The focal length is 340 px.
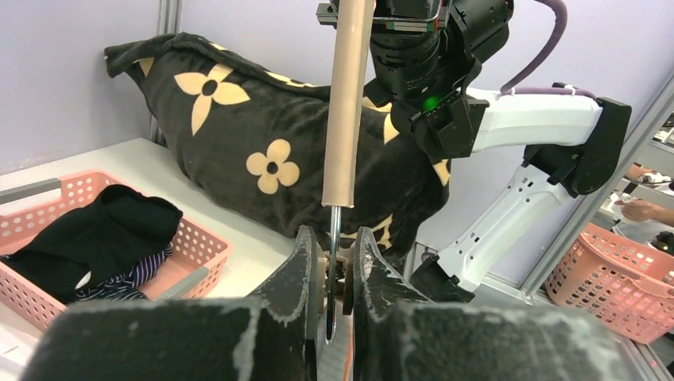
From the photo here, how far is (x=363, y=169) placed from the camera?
0.59 meters

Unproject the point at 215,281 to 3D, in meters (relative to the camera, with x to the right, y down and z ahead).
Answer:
(-0.195, 0.139, 0.528)

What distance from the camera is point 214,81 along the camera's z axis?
64.2 cm

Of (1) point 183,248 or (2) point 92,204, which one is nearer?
(2) point 92,204

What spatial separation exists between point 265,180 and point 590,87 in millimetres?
636

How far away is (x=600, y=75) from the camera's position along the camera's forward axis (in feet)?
2.08

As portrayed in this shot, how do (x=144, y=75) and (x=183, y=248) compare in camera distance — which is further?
(x=144, y=75)

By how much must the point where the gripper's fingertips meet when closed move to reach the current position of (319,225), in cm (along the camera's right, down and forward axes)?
(-4.0, 4.5, 49.0)

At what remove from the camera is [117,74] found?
698 millimetres

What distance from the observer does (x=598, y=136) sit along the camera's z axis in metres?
0.41

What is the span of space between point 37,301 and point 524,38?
82.6 centimetres

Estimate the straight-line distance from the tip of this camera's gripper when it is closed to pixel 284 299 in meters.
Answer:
0.07

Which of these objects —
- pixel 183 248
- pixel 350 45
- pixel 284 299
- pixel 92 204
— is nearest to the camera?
pixel 284 299

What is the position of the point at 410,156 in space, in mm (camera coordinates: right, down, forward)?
(117, -60, 588)

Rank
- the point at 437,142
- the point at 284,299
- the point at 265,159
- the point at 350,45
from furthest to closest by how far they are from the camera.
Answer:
the point at 265,159 → the point at 437,142 → the point at 350,45 → the point at 284,299

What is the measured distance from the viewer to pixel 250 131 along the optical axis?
62.3cm

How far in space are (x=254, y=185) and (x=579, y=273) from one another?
72.5 cm

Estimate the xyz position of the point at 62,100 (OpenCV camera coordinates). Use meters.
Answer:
(-0.550, -0.179, 0.667)

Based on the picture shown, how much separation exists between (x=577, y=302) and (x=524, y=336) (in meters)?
0.93

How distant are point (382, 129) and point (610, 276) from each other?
0.59 meters

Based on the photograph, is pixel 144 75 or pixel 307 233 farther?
pixel 144 75

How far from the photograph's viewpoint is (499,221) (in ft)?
1.57

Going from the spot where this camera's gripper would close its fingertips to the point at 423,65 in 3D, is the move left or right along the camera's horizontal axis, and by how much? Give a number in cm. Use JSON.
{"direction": "right", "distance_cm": 6.6}

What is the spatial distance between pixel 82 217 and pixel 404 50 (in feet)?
1.46

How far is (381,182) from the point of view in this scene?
1.963 feet

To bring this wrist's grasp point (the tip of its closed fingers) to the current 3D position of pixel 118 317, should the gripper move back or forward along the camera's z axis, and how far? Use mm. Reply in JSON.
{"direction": "back", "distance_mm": 114}

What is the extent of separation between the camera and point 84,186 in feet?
1.84
